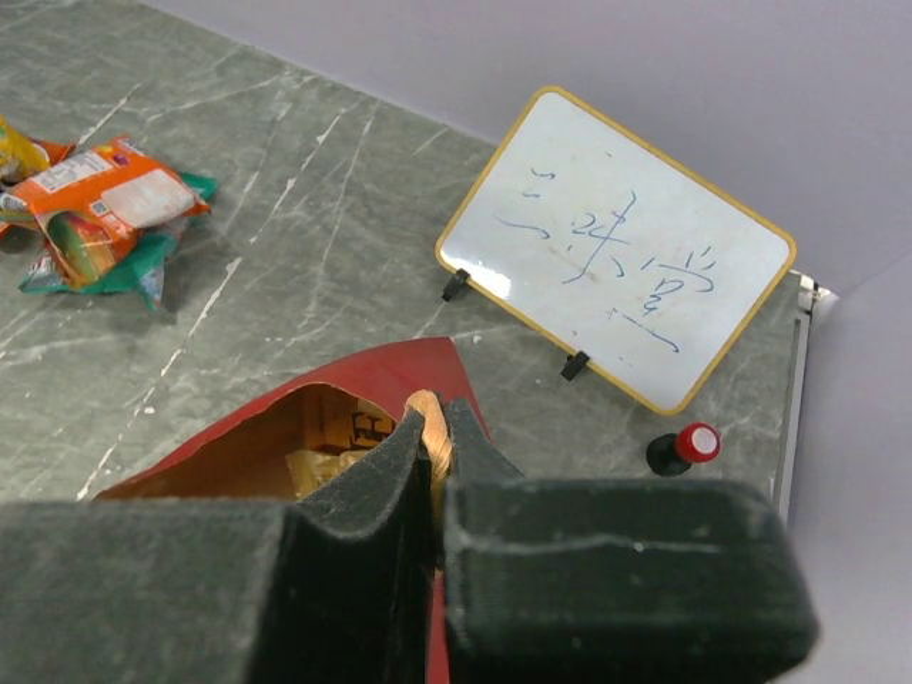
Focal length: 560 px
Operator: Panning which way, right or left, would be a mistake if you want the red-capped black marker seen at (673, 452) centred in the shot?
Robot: left
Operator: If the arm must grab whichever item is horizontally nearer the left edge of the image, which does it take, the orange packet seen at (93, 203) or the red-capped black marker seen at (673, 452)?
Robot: the orange packet
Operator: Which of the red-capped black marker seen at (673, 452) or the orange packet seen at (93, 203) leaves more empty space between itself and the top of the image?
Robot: the red-capped black marker
